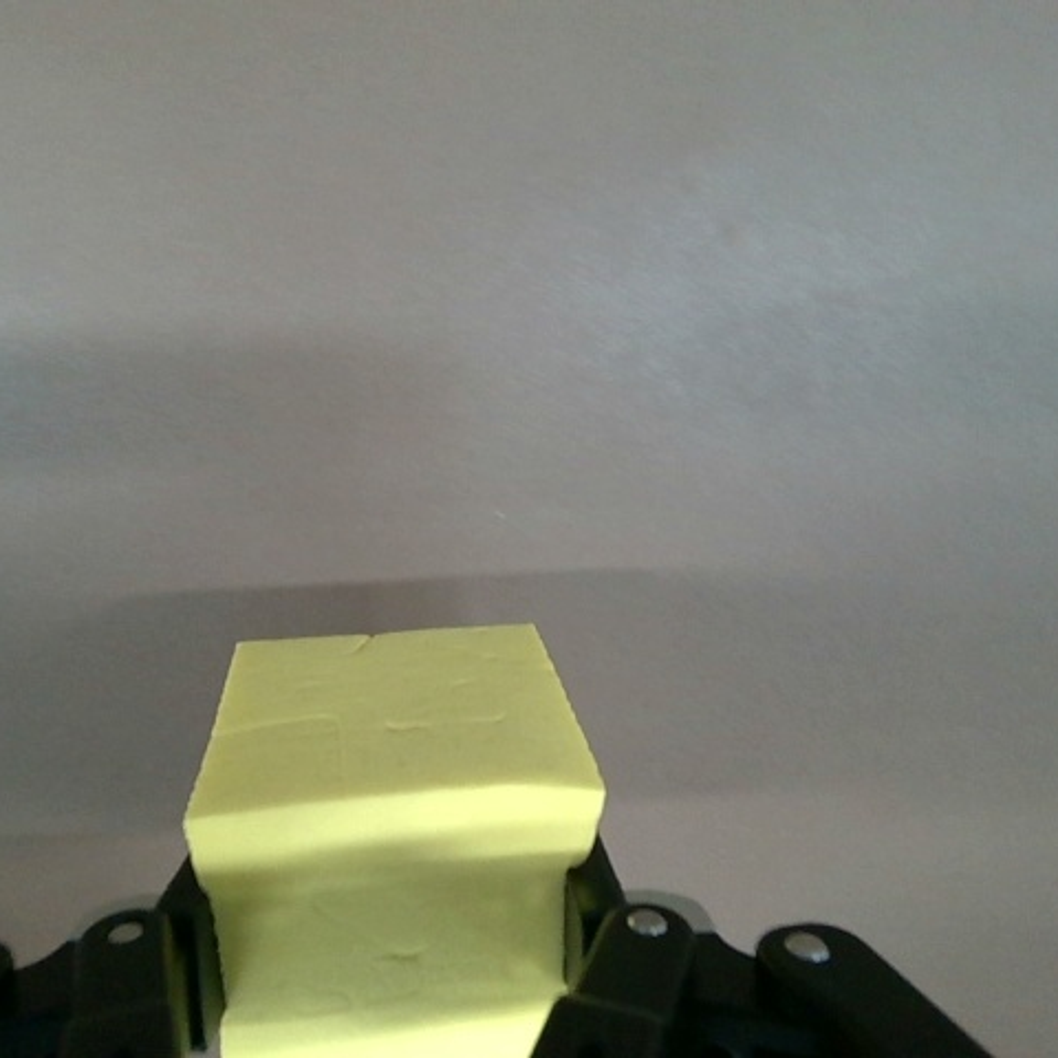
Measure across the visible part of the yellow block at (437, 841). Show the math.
Actual span: about 6.1 cm
Edges: (188, 841), (591, 841)
Span in the image = 591 - 188 = 403 px
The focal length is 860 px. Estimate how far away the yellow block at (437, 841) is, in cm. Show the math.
Distance from the camera = focal length * actual span / span in the image = 860 * 6.1 / 403 = 13.0 cm
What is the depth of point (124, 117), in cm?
21.1
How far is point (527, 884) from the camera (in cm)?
12.7
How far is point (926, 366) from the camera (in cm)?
23.3
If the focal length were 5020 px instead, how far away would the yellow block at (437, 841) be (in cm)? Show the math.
Distance from the camera = focal length * actual span / span in the image = 5020 * 6.1 / 403 = 76.0 cm
